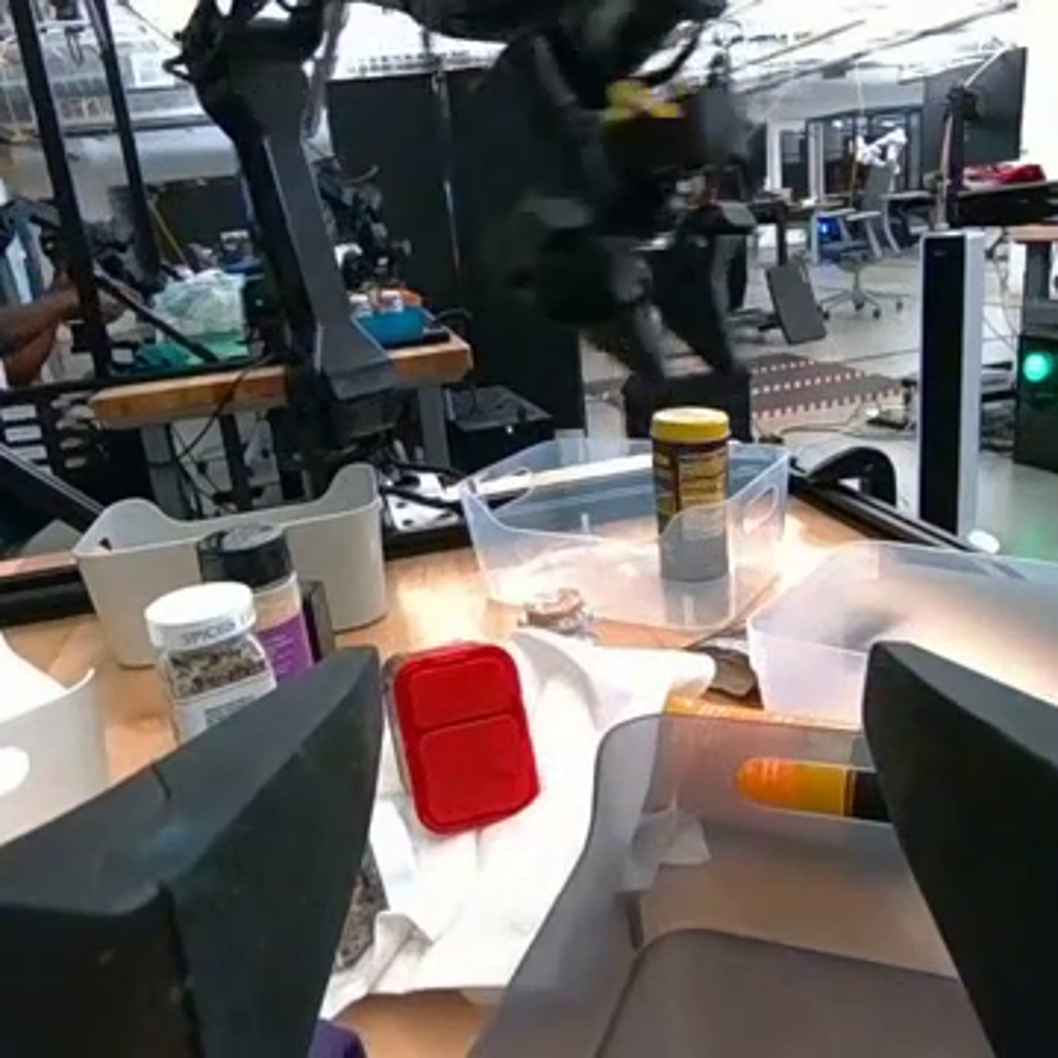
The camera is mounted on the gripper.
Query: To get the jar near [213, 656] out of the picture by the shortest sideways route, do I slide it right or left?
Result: left
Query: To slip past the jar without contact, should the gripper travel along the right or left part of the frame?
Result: right
